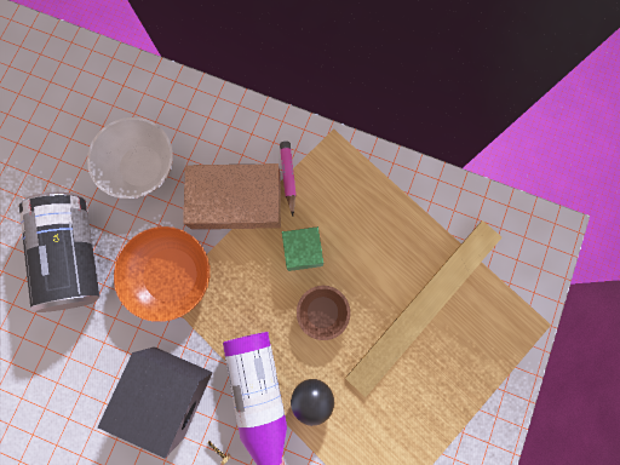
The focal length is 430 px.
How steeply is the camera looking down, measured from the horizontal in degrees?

80°

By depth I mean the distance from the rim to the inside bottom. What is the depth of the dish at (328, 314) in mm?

22 mm

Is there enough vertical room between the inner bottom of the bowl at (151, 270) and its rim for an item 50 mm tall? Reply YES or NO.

NO

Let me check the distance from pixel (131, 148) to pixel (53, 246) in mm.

151 mm

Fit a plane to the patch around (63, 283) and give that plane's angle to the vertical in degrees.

62°

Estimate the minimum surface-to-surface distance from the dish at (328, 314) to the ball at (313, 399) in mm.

42 mm

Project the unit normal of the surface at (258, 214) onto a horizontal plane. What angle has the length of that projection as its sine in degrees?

1°

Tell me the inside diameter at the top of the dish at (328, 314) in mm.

53 mm

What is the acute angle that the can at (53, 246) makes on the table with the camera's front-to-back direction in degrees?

13°

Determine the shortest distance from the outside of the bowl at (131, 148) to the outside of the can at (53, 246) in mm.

21 mm

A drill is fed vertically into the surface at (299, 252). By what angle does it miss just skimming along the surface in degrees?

90°

